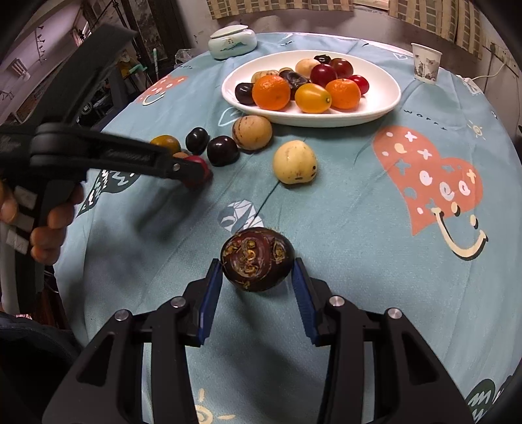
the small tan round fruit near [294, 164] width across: 36 millimetres
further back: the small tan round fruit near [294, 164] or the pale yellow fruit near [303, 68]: the pale yellow fruit
